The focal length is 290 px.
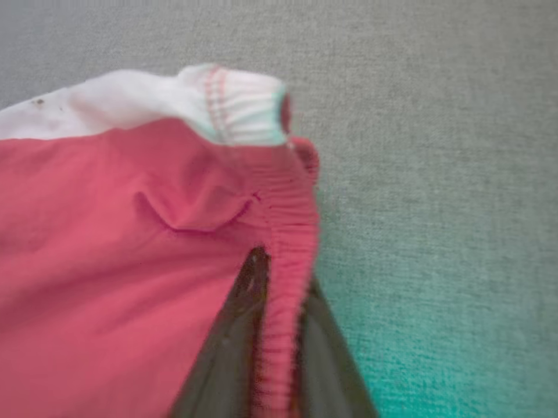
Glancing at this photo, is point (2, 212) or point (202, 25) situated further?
point (202, 25)

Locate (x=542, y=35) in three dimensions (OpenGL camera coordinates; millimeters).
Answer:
(121, 80, -133)

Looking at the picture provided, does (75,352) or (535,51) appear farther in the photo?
(535,51)

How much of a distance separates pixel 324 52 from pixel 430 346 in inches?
5.31

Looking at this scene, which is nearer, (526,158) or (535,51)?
(526,158)

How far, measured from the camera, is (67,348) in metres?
0.094

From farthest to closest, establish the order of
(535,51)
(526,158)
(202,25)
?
(202,25) > (535,51) > (526,158)

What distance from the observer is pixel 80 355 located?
0.302ft

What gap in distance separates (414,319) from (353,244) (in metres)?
0.032

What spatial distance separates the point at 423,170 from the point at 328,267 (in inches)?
2.08

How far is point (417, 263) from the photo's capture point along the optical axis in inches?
3.91

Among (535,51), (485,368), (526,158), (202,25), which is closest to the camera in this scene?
(485,368)

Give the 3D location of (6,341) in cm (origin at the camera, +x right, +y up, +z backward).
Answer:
(-10.3, -5.0, -9.8)

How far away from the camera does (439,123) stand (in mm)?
120

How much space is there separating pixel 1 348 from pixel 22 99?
149mm

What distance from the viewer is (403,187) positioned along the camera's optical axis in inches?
4.36

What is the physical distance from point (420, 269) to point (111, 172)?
0.125 m

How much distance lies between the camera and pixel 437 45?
0.451ft

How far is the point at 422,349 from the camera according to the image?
0.292 ft

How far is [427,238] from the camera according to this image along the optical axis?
0.102 meters

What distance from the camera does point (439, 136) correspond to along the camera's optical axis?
117 millimetres

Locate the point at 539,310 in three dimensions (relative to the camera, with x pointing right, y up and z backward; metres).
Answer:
(0.084, -0.033, -0.089)

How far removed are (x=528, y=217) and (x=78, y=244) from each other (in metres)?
0.164
